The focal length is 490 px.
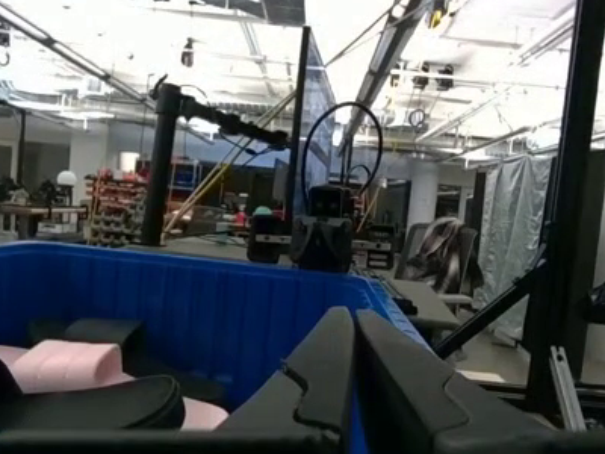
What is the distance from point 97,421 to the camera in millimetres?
300

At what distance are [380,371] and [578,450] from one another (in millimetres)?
47

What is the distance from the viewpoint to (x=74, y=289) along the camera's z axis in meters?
0.591

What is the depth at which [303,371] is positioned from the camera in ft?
0.240

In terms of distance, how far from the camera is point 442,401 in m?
0.064

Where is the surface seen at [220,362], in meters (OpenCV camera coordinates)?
(-0.094, 0.154, 0.553)

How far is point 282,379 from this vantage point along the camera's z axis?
0.070 meters

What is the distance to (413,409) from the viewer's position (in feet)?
0.209

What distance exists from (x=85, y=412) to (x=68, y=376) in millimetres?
38

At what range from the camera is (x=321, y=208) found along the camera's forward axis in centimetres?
60.2

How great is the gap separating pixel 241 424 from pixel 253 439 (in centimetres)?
2.4

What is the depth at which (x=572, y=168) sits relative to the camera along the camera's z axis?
2.255 feet

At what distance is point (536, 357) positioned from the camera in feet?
2.313

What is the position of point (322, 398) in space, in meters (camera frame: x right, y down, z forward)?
(0.003, 0.023, 0.064)

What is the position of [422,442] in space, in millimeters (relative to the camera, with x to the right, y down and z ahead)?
(15, 27, 61)

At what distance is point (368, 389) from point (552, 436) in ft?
0.179
